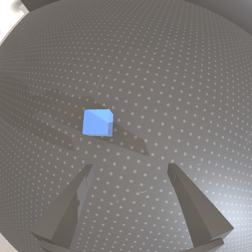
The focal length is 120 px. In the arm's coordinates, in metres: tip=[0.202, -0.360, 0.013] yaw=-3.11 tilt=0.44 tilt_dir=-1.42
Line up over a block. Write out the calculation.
Block: pixel (98, 122)
Going straight down, the gripper lands at: (132, 166)
Error right in the image ≈ -0.040 m
Error up in the image ≈ 0.058 m
Image right, in the arm's axes = (cos(yaw), sin(yaw)) = (cos(-3.11), sin(-3.11)) = (-1.000, -0.032)
Image up, in the arm's axes = (-sin(yaw), cos(yaw)) = (0.032, -1.000)
Move = error right * image right + error up * image up = -0.040 * (-1.000, -0.032) + 0.058 * (0.032, -1.000) = (0.042, -0.057) m
Target = tip + move = (0.202, -0.360) + (0.042, -0.057) = (0.244, -0.417) m
Distance to move = sqrt(0.042^2 + (-0.057)^2) = 0.071 m
Lined up before moving (within 0.02 m)? 0.071 >= 0.02, so no
